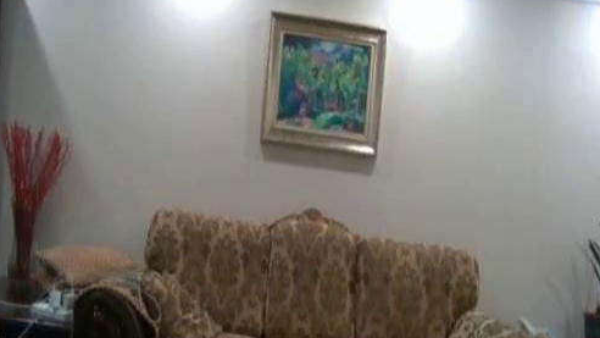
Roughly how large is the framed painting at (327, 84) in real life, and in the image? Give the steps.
Actual span ≈ 78.1 cm
Edges: (266, 78), (380, 90)
Span in pixels = √((380 − 266)² + (90 − 78)²) = 115 px
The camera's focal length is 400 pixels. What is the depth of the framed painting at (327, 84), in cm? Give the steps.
Distance from the camera = focal length × actual span / span in pixels = 400 × 78.1 / 115 = 271.7 cm
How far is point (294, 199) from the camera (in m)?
2.73
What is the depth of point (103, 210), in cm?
269.7
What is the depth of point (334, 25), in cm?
267.7
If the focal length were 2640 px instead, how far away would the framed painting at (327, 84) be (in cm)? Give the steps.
Distance from the camera = focal length × actual span / span in pixels = 2640 × 78.1 / 115 = 1792.9 cm
